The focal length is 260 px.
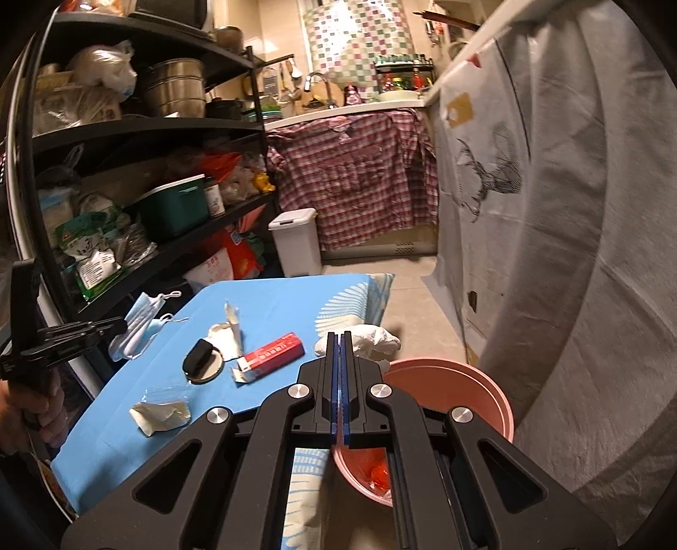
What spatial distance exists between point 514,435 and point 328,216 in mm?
1200

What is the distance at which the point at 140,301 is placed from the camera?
0.245 m

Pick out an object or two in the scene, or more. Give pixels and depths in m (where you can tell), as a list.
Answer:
- crushed clear wrapper (168, 396)
- round tin lid (210, 369): 0.375 m
- pink bin (457, 381): 0.366 m
- red box (273, 351): 0.379 m
- crumpled white tissue (372, 339): 0.137 m

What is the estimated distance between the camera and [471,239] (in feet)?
1.777

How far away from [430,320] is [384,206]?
2.024ft

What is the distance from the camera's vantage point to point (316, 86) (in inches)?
52.04

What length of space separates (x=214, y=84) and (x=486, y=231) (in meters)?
1.200

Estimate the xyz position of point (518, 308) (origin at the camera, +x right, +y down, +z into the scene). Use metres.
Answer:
(0.247, 0.042, 0.291)

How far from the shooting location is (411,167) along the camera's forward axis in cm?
110.6

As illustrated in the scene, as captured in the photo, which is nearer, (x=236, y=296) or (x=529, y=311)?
(x=529, y=311)

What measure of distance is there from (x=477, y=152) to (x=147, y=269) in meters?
0.772

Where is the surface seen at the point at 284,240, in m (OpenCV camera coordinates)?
(-0.249, -0.168, 1.172)

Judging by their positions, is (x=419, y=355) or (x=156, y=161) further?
(x=156, y=161)

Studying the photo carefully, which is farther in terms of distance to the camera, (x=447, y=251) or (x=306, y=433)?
(x=447, y=251)

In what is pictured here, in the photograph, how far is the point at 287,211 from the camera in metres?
1.328

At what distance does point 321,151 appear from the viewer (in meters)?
1.159

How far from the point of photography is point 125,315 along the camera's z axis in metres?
0.554

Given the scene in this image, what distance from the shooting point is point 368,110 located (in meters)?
1.047
